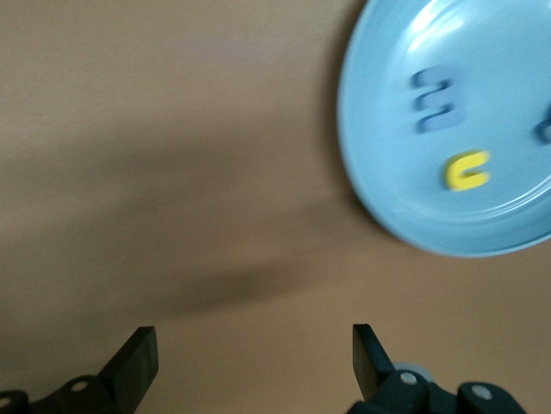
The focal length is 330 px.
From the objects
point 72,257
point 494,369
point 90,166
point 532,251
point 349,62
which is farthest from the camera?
point 494,369

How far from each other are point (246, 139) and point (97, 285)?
147 millimetres

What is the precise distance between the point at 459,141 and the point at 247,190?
0.451ft

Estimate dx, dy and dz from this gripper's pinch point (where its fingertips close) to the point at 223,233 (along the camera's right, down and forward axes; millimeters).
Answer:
(-26, -43, 60)

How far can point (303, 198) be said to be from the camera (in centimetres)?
21.9

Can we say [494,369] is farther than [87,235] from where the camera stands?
Yes

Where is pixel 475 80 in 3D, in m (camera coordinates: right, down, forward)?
(0.118, -0.076, 0.197)

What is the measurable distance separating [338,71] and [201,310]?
0.616 ft

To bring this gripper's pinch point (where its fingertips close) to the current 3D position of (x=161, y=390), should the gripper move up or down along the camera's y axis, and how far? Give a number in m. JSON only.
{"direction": "down", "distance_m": 0.089}

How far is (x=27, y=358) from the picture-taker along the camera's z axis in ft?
0.822

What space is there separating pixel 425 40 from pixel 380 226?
4.57 inches

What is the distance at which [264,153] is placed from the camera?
20.7cm

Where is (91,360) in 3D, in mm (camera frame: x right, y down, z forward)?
(-144, 117, 255)

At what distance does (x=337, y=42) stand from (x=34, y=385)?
33.2 cm

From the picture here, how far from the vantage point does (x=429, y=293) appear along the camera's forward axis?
9.96 inches

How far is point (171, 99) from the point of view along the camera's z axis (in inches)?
7.57

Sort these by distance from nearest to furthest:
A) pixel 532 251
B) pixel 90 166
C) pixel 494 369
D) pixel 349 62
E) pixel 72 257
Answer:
pixel 349 62
pixel 90 166
pixel 72 257
pixel 532 251
pixel 494 369

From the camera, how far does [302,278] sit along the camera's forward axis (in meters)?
0.241

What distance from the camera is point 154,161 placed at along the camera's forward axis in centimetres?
20.4

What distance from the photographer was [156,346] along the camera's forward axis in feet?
0.490

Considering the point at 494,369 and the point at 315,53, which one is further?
the point at 494,369

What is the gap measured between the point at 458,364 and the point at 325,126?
23.5 centimetres

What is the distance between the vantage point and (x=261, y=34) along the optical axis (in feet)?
0.600

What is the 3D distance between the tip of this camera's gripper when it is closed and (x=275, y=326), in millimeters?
97

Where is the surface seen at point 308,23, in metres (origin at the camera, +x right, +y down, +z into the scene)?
(0.017, -0.102, 0.182)

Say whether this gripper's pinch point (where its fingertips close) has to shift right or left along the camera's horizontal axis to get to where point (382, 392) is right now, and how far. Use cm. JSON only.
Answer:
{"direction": "right", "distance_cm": 4.2}
